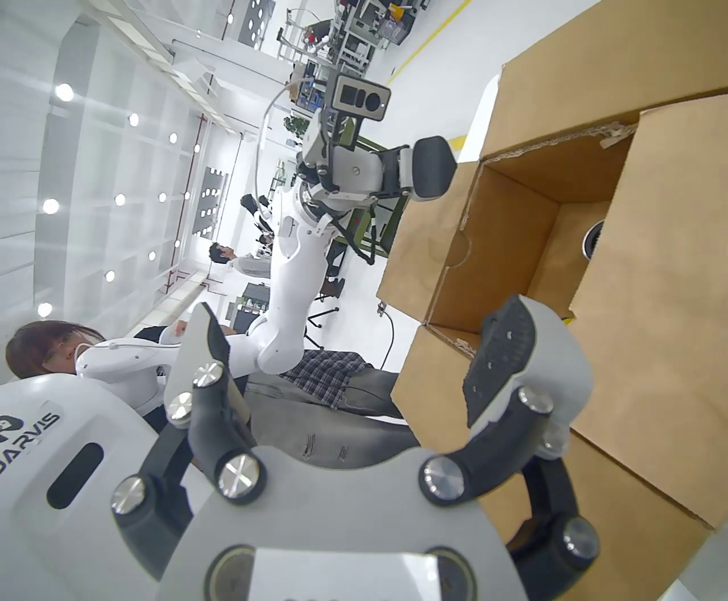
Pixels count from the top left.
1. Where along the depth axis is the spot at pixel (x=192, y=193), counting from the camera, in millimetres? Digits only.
5447
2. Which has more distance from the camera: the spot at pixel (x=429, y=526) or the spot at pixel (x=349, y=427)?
spot at pixel (x=349, y=427)
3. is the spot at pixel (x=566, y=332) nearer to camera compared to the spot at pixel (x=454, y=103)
Yes
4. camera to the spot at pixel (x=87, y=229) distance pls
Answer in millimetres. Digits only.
3844
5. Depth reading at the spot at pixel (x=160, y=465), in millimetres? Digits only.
70
